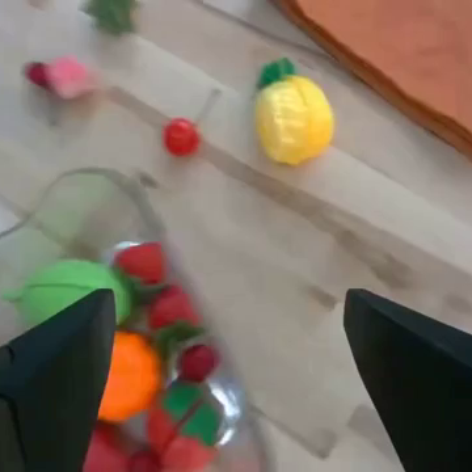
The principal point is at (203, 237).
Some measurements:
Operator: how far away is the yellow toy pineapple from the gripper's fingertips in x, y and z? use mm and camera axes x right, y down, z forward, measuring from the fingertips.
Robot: 46, -90, 151
